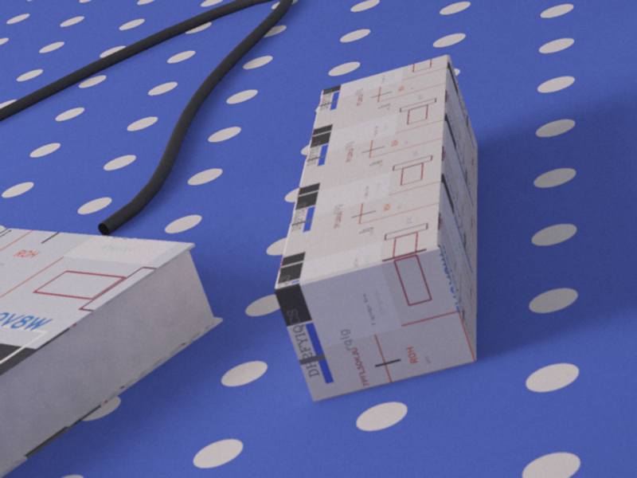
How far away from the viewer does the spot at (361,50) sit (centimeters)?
About 89.3 cm

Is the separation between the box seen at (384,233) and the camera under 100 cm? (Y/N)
Y

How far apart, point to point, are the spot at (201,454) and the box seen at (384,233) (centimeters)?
About 8.4 cm

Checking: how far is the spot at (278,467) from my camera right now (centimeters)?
About 53.6 cm

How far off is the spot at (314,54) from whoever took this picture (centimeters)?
About 91.2 cm

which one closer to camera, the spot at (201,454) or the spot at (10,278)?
The spot at (201,454)

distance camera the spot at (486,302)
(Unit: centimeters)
About 59.3 cm

